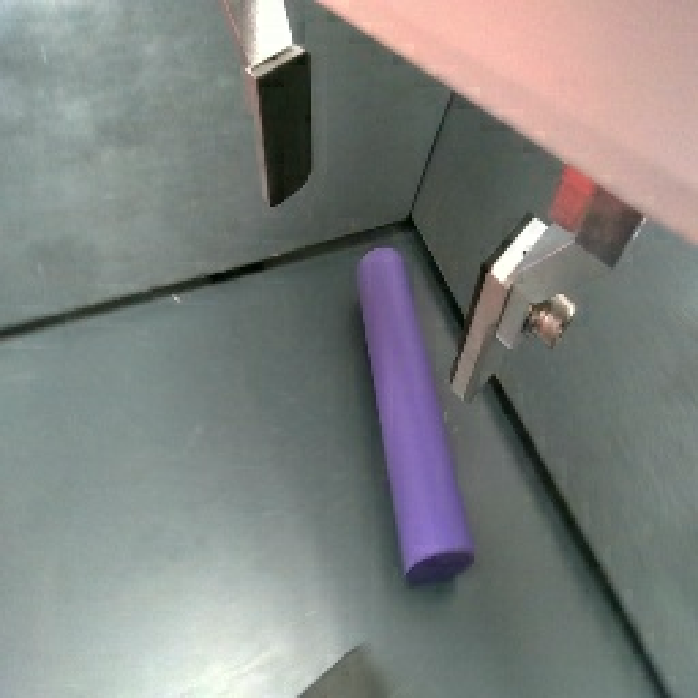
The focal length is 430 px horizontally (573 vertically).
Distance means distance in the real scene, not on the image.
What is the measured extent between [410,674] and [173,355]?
0.192 meters

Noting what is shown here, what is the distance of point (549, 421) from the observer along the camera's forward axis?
0.228 metres

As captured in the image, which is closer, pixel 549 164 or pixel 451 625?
pixel 451 625

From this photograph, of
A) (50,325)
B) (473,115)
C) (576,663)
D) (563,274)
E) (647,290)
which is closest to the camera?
(563,274)

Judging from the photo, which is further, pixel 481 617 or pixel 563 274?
pixel 481 617

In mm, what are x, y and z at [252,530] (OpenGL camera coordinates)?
(-45, -68, -217)

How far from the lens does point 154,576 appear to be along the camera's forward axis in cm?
20.5

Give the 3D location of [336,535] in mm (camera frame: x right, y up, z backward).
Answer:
(-2, -70, -216)

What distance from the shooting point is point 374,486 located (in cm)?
23.0

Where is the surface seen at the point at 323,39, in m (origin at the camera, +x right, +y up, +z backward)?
(-0.012, 0.163, -0.295)

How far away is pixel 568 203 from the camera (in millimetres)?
96

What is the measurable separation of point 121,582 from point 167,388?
86mm

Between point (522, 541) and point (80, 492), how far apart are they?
23.1 centimetres

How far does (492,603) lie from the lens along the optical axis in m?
0.201

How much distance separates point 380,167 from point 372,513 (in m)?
0.192

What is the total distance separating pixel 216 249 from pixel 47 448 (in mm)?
136

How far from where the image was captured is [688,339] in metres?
0.196

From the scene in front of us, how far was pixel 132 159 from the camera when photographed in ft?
0.906

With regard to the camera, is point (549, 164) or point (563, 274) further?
point (549, 164)

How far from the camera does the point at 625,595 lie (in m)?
0.191

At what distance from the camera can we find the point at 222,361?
0.269m

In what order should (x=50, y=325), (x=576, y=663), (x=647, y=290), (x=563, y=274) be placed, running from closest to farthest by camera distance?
(x=563, y=274)
(x=576, y=663)
(x=647, y=290)
(x=50, y=325)

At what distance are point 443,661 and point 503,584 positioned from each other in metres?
0.041
